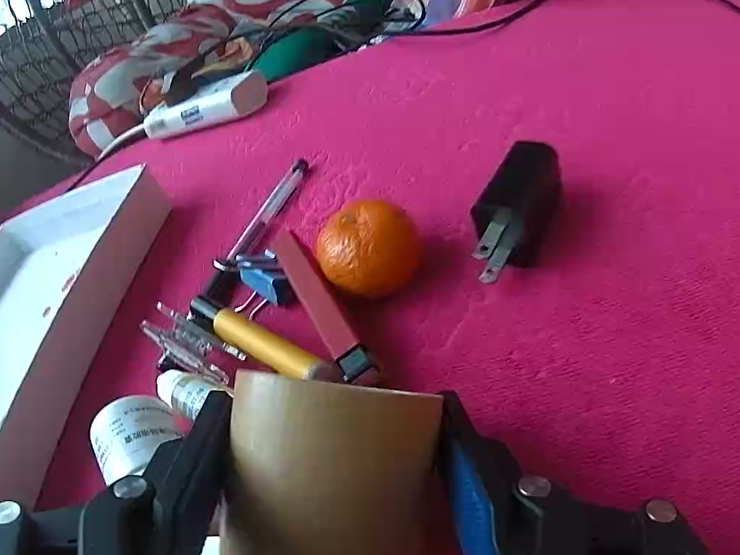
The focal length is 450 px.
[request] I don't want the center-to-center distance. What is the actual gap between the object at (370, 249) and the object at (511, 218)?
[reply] 2.2 cm.
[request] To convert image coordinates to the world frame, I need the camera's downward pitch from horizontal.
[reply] 45°.
